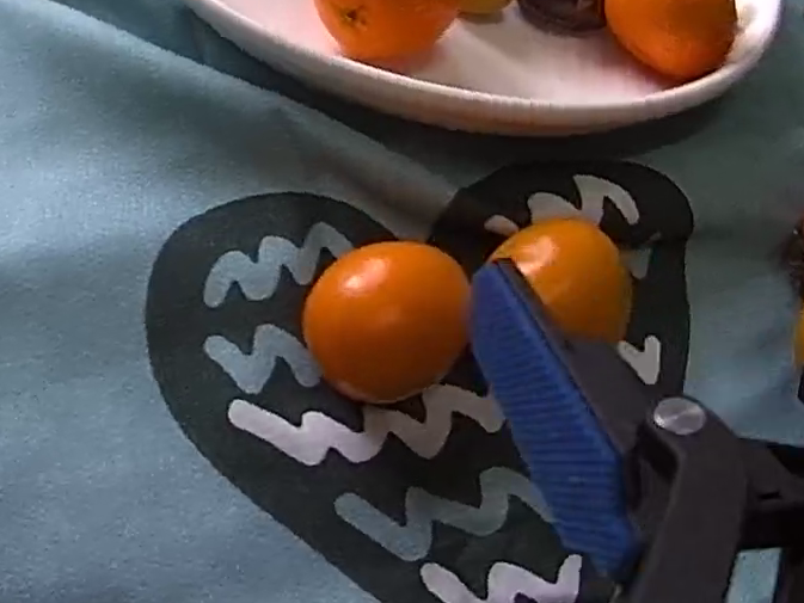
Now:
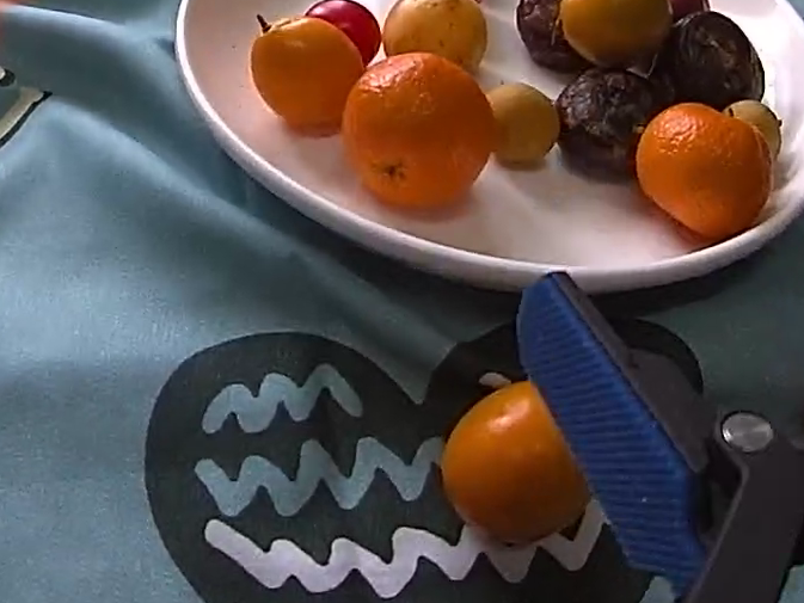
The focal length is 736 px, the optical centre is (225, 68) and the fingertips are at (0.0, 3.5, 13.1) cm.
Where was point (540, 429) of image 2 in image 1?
[561, 272]
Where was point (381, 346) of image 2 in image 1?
[378, 198]
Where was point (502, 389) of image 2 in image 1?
[514, 236]
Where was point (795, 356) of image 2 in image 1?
[772, 192]
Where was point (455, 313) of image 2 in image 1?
[451, 158]
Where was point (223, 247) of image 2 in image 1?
[196, 110]
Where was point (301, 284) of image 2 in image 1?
[284, 141]
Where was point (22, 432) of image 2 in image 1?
[4, 334]
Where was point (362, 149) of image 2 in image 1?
[328, 3]
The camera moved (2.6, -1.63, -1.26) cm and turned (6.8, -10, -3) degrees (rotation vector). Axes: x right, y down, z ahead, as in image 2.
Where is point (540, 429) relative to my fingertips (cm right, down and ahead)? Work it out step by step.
Same point in image 1: (561, 272)
Lens distortion: large, but it has little effect on this depth
With the camera's turn undone = (561, 272) rotated by (-6.8, 10, 3) degrees = (736, 422)
Parallax in x = 736 - 540 = 196 px
Pixels from centre = 736 - 225 = 511 px
Depth = (focal length * move right - pixels from centre * move ahead) / parallax = (736 * 2.6 - 511 * (-1.26)) / 196 = (1913.6 - (-643.86)) / 196 = 2557.46 / 196 = 13.0 cm
Right of the camera: about 6.6 cm
Down from the camera: about 7.6 cm
Offset = (right, down, depth) - fingertips = (6.6, 7.6, 13.0) - (0.0, 3.5, 13.1) = (6.6, 4.1, -0.1) cm
Would closing now pinch that exact spot? no
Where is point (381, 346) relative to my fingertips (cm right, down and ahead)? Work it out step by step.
Same point in image 1: (378, 198)
Lens distortion: large, but it has little effect on this depth
With the camera's turn undone = (378, 198) rotated by (-6.8, 10, 3) degrees = (515, 313)
Parallax in x = 515 - 381 = 134 px
Pixels from centre = 515 - 225 = 290 px
Depth = (focal length * move right - pixels from centre * move ahead) / parallax = (736 * 2.6 - 290 * (-1.26)) / 134 = (1913.6 - (-365.4)) / 134 = 2279 / 134 = 17.0 cm
Right of the camera: about 3.9 cm
Down from the camera: about 6.9 cm
Offset = (right, down, depth) - fingertips = (3.9, 6.9, 17.0) - (0.0, 3.5, 13.1) = (3.9, 3.4, 3.9) cm
Would closing now pinch that exact spot? no
